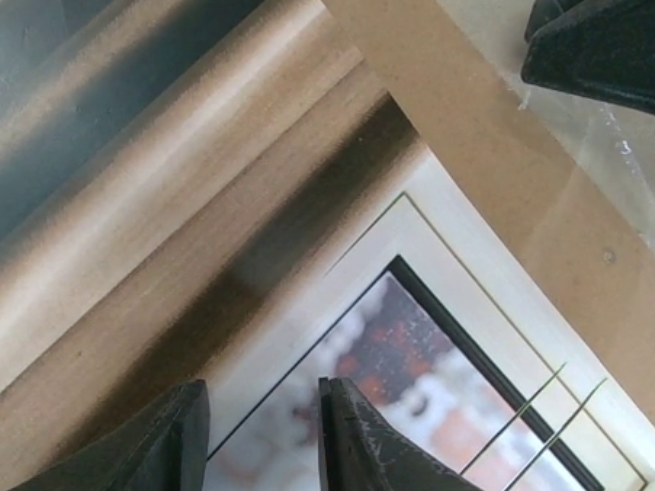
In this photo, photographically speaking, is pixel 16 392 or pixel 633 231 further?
pixel 633 231

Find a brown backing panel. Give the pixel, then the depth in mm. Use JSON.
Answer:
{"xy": [542, 224], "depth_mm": 180}

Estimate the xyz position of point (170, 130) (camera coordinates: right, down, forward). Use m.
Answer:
(-0.037, -0.027, 0.145)

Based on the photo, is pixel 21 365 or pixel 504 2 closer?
pixel 21 365

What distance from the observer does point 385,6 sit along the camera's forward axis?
0.16 meters

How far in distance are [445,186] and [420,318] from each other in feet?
0.12

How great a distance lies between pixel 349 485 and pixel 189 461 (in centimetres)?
3.7

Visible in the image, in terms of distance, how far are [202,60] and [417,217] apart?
66 millimetres

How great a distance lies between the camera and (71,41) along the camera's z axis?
0.14 m

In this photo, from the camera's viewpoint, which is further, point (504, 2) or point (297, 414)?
point (504, 2)

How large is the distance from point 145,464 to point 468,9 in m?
0.14

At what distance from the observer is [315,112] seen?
0.515 feet

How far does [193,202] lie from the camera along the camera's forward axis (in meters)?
0.15

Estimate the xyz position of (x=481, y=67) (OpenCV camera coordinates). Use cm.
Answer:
(4.1, -4.7, 17.4)

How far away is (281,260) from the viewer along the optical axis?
0.15 meters

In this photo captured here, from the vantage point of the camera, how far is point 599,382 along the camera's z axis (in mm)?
187

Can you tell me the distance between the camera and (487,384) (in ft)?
0.57

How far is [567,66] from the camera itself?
149mm
